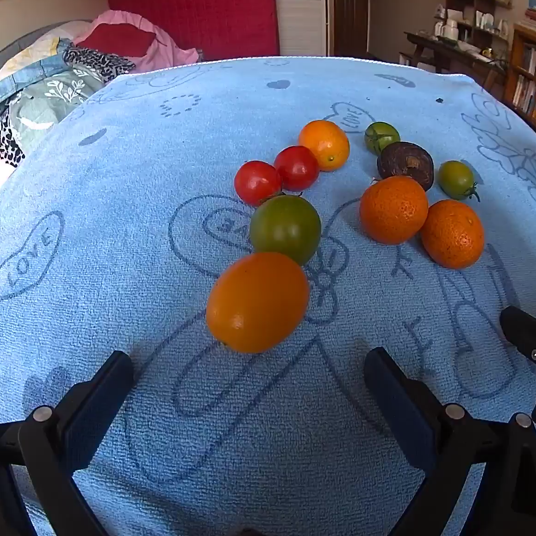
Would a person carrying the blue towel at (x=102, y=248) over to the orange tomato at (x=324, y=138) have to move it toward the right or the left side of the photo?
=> Right.
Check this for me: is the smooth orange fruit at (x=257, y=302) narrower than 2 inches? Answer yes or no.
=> Yes.
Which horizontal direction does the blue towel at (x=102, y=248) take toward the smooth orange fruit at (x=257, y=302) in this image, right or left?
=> Right.
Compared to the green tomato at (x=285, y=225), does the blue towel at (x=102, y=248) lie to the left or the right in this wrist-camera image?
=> Left.
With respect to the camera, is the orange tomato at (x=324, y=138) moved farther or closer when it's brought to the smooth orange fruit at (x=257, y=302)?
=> Closer.
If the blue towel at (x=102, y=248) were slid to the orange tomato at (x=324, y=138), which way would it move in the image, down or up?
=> Up.
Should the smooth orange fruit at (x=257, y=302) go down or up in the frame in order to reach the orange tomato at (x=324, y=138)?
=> Up.
